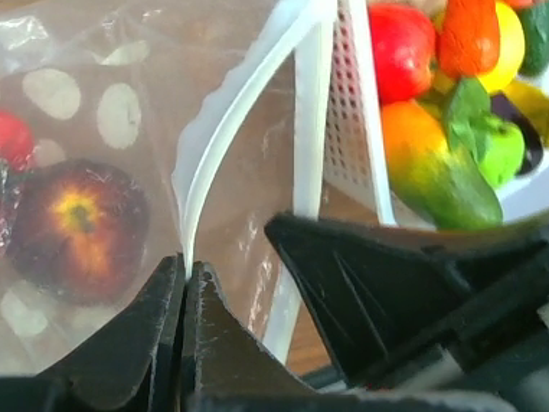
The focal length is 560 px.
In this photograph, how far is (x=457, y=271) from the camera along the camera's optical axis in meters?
0.211

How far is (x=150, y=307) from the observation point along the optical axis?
10.6 centimetres

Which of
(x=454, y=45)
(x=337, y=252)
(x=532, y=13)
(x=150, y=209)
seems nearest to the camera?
(x=337, y=252)

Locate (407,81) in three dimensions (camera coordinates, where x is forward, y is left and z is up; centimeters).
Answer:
(41.2, -9.5, 9.0)

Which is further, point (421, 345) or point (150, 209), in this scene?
point (150, 209)

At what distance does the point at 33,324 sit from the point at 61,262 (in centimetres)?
3.9

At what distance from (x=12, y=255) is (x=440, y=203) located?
0.285m

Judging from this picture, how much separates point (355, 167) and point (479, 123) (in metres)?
0.096

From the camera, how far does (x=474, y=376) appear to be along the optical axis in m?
0.198

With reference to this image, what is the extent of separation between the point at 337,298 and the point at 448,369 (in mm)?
55

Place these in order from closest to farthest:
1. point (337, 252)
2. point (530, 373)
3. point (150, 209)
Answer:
point (530, 373), point (337, 252), point (150, 209)

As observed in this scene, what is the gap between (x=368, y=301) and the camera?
236mm

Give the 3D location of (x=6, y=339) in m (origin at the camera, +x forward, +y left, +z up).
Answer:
(0.297, 0.146, -0.073)

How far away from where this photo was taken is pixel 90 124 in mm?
297

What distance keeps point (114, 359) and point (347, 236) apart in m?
0.168

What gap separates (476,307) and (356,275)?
5.1 centimetres

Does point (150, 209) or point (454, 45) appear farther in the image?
point (454, 45)

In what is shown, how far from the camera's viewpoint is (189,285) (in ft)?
0.409

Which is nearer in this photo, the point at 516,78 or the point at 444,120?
the point at 444,120

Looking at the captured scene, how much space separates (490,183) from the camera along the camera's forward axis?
0.451 meters

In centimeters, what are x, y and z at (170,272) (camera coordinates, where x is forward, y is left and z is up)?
(12.9, 2.4, -1.5)

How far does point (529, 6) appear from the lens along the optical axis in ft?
1.605

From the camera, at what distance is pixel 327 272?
247mm
